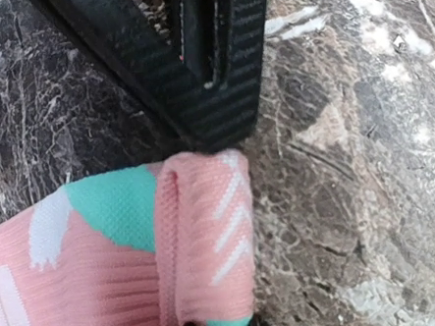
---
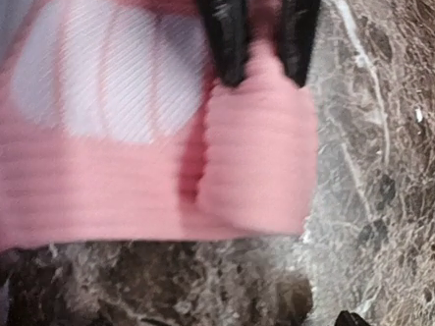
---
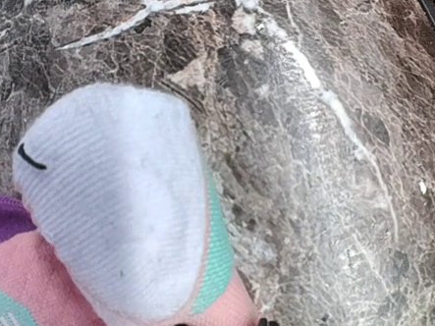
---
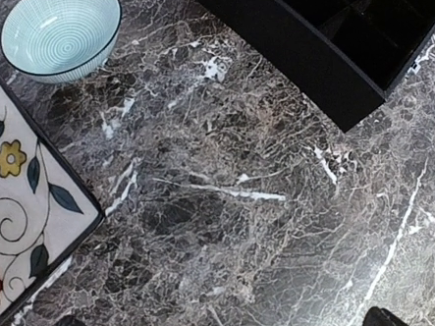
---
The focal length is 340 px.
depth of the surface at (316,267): 0.281 m
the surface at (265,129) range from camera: 0.312 m
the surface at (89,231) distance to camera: 0.247 m
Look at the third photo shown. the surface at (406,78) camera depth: 0.133 m
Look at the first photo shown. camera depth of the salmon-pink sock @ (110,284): 0.097 m
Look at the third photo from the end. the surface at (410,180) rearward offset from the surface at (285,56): 0.041 m
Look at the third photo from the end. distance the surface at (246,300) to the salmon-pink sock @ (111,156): 0.062 m
